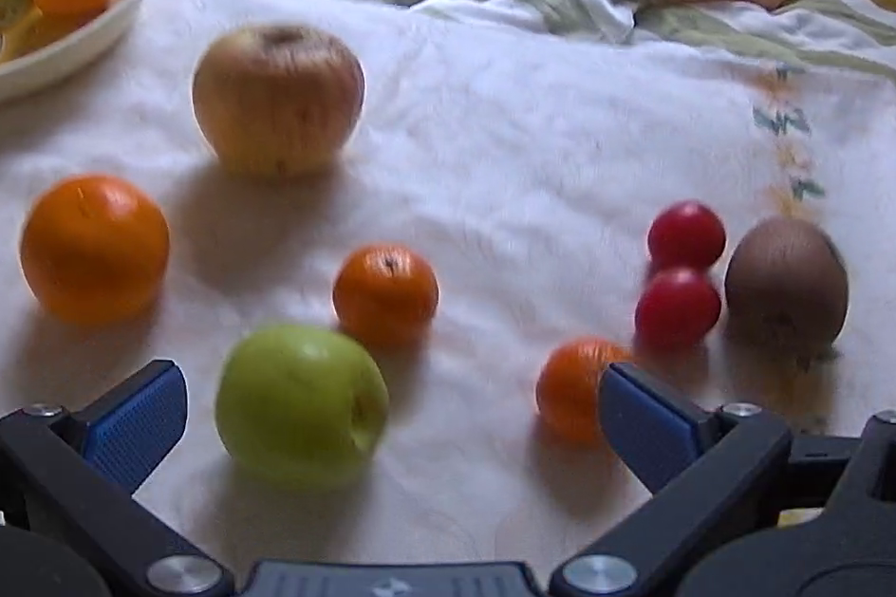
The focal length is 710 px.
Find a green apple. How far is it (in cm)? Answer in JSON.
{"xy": [303, 400], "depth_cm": 18.7}
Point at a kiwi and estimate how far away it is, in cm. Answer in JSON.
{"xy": [788, 280], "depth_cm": 22.2}
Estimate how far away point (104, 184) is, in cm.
23.9
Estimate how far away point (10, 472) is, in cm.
7.6
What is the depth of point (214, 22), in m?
0.386
